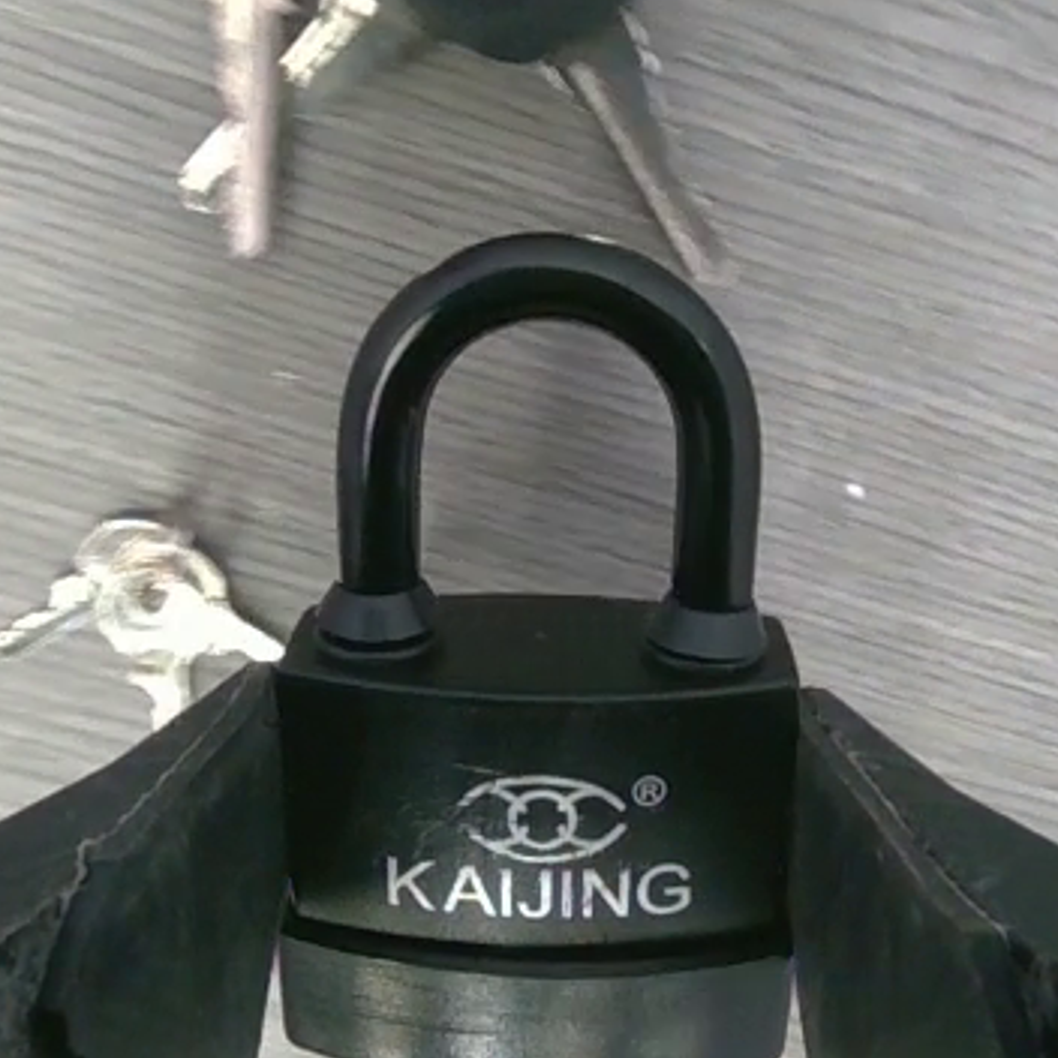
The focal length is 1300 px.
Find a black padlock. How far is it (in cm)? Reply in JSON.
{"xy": [536, 737], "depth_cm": 12.3}
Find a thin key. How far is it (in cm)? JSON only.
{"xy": [359, 34], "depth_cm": 15.6}
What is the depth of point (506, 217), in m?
0.164
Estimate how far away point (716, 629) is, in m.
0.129
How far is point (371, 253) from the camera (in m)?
0.165
